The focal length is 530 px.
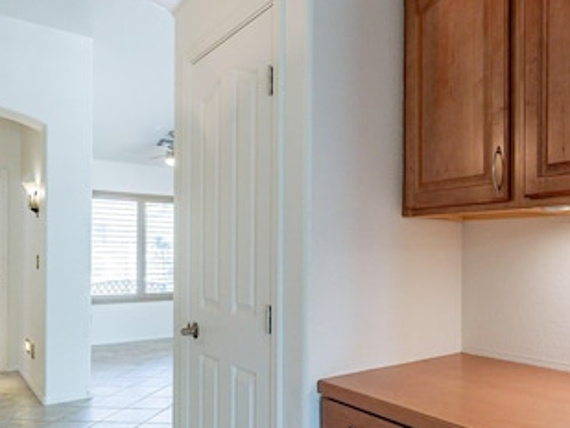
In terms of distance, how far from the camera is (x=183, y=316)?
244 centimetres

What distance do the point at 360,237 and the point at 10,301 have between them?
17.4 ft

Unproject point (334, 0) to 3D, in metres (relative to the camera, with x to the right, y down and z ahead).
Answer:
(0.17, -0.65, 1.68)

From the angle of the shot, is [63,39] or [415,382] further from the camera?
[63,39]

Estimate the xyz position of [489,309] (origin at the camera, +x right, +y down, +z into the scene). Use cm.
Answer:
(74, 34, 180)

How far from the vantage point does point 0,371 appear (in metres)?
6.02

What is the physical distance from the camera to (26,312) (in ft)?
18.0

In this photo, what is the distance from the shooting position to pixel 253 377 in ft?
6.03

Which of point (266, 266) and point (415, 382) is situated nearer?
point (415, 382)

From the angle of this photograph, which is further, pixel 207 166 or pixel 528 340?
pixel 207 166

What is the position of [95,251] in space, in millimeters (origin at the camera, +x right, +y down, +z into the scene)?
(-2423, 535, 7644)

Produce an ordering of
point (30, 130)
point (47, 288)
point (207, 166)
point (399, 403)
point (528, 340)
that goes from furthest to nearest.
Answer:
1. point (30, 130)
2. point (47, 288)
3. point (207, 166)
4. point (528, 340)
5. point (399, 403)

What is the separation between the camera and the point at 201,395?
2255mm

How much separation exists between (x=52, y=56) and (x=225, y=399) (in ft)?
12.4

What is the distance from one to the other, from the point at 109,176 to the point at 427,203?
263 inches

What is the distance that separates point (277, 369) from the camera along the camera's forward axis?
5.51ft

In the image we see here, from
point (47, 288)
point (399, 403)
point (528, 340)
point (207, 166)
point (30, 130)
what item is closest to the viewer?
point (399, 403)

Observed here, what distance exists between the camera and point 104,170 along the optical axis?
25.4 ft

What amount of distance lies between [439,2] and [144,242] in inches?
271

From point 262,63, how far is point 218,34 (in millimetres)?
397

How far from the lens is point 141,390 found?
16.9ft

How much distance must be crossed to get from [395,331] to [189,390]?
1.08 m

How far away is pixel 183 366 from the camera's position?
8.02 ft
